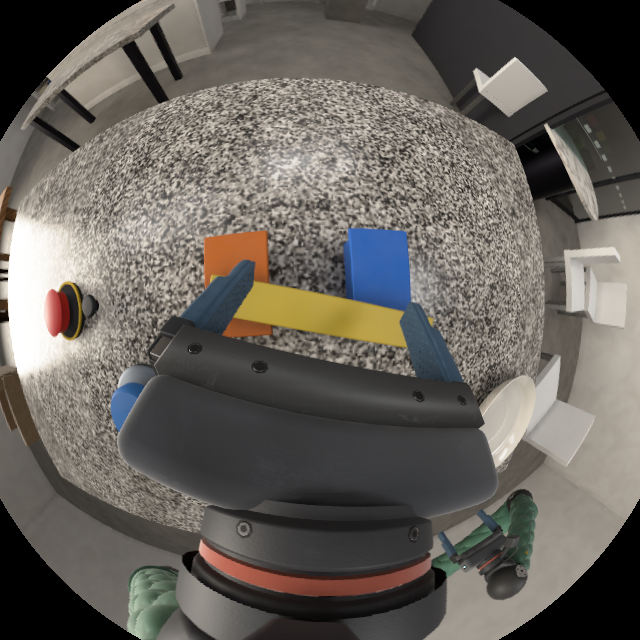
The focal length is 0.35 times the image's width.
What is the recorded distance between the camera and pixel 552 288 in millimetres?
1336

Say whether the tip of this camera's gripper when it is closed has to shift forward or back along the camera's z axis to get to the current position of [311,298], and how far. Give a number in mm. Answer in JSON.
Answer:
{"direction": "forward", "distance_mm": 55}

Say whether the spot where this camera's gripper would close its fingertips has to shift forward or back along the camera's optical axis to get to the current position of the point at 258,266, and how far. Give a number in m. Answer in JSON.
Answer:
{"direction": "forward", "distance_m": 0.067}

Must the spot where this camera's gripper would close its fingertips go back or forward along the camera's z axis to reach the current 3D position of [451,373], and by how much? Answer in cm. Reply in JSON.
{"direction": "back", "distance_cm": 5.6}

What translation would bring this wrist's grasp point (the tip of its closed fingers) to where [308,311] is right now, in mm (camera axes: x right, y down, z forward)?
(-19, 11, 56)

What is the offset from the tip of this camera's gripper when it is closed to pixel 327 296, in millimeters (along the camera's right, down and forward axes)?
(-1, -3, 57)

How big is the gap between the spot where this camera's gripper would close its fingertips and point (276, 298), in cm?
7.1

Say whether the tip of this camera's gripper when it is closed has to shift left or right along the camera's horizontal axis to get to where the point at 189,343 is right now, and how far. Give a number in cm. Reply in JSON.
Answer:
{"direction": "left", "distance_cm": 4.8}

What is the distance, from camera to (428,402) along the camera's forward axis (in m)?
0.062

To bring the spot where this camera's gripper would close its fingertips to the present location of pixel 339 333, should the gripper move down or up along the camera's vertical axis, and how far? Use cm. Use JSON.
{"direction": "down", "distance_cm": 3.2}

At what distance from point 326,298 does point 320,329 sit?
0.030 m

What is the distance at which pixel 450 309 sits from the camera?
12.40 inches

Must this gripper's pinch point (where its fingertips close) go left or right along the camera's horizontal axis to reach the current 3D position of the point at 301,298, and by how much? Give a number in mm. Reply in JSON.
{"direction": "left", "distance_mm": 26}

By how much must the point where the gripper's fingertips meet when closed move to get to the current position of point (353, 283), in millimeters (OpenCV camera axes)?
(27, -20, 81)

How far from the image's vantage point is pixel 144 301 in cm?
25.6

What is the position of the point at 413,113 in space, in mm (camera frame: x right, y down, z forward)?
(184, -406, 270)

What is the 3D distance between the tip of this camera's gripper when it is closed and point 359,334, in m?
0.079

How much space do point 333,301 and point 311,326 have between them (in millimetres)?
32

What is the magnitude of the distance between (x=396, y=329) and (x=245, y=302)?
154mm

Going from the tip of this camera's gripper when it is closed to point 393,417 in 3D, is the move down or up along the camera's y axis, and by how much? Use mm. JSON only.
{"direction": "down", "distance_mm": 46}
